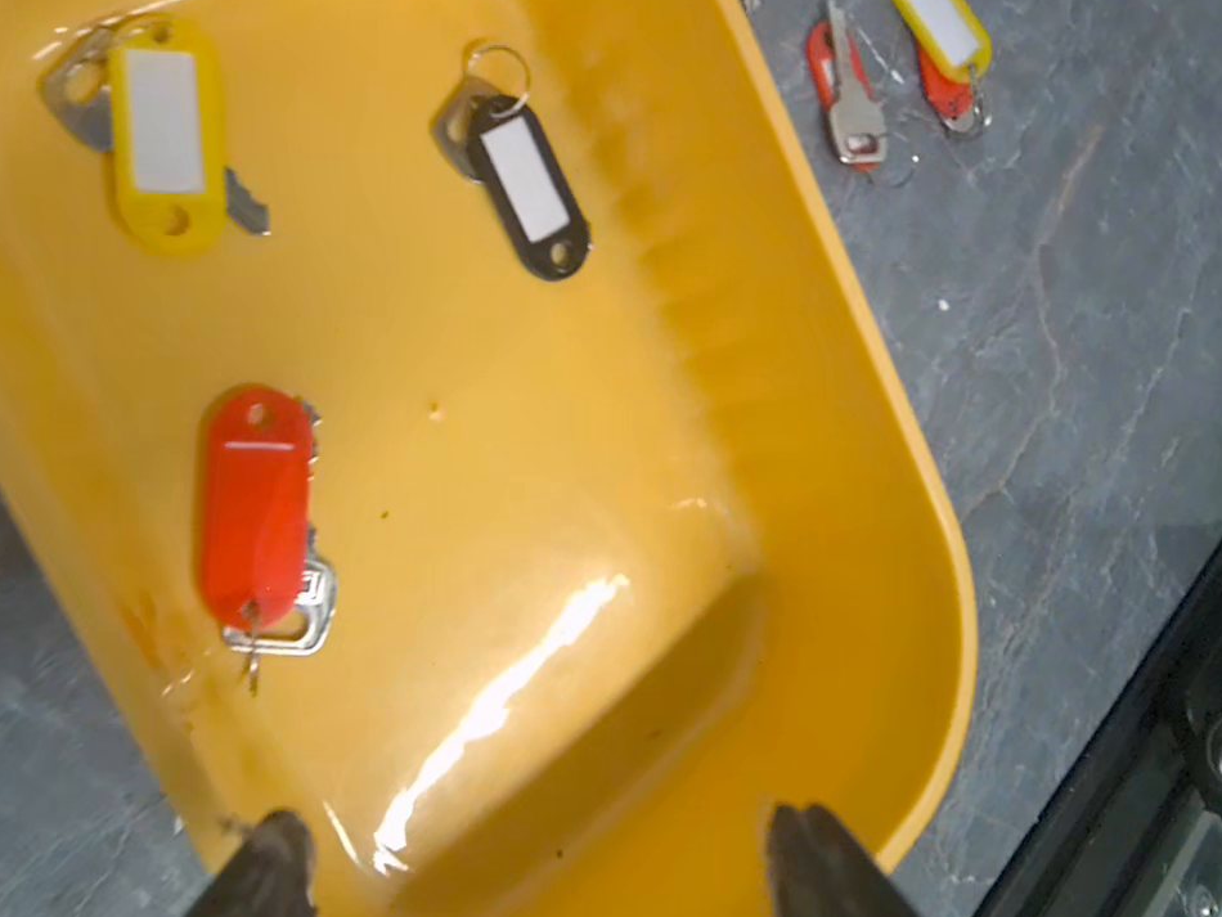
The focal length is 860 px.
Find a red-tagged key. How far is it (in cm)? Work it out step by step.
Location: (255, 473)
Edges: (201, 506), (308, 512)
Size in pixels = √((308 − 201)² + (512 − 506)²) = 107 px
Real size ≈ 2.2 cm
Depth = focal length × real size / size in pixels = 860 × 2.2 / 107 = 17.7 cm
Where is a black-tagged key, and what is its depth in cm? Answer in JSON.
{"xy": [512, 158], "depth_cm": 22.9}
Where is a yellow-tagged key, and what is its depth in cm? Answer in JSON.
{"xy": [940, 18], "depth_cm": 31.1}
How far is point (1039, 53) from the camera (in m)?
0.35
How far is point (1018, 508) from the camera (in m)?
0.31
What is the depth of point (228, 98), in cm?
20.1
